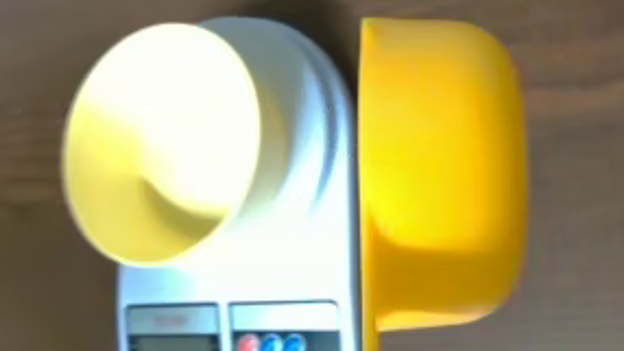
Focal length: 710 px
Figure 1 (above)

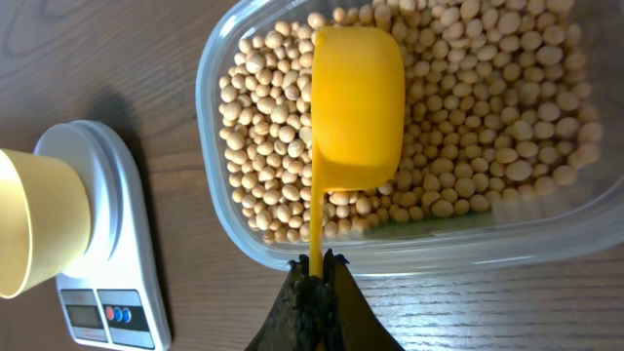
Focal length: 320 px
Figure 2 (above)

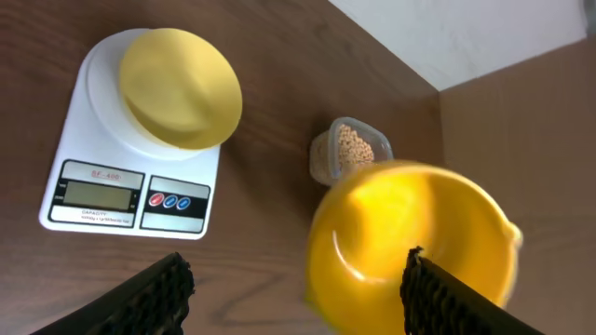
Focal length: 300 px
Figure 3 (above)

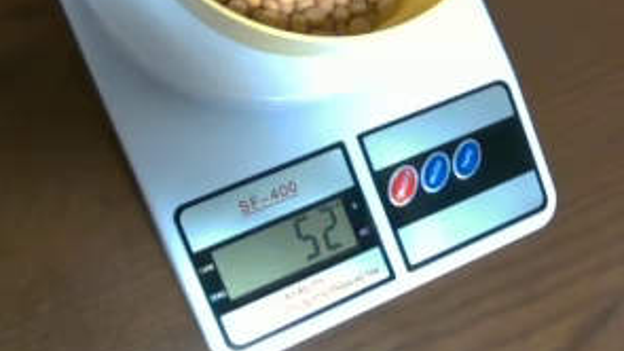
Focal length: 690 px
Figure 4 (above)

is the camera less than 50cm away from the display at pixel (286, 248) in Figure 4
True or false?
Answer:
True
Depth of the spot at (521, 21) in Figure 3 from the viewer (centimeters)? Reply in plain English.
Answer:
Its depth is about 66.9cm.
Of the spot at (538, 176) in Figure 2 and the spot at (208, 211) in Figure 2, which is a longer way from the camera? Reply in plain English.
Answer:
The spot at (208, 211) in Figure 2.
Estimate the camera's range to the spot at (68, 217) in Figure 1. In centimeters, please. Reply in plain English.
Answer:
I'd estimate 48.7cm.
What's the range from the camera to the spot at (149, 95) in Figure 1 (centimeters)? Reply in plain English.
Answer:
Around 38.9cm.
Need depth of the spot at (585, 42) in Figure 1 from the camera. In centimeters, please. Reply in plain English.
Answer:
I'd say 33.8cm.
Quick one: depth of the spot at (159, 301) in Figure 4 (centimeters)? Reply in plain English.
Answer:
It's roughly 25.3cm from the lens.
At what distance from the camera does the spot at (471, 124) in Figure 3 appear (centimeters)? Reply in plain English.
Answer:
Roughly 86.5cm from the viewpoint.
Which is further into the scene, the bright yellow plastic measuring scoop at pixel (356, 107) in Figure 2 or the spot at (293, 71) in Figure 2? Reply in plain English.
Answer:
I think the spot at (293, 71) in Figure 2.
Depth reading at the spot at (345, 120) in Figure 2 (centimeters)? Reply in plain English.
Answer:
That's 10.2cm.
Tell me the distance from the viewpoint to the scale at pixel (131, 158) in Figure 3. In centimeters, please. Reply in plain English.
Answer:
Somewhere near 29.8cm.
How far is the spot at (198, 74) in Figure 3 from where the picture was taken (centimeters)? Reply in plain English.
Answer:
Approximately 32.7cm.
